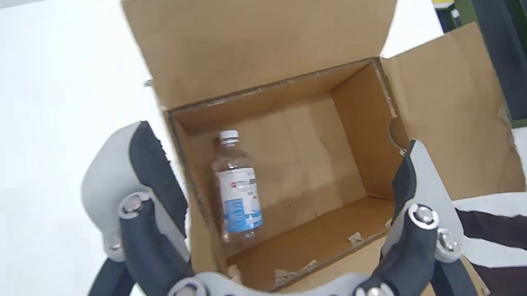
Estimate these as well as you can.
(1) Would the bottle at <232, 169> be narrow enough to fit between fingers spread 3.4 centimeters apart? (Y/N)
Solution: N
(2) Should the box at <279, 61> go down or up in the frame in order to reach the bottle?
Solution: Down
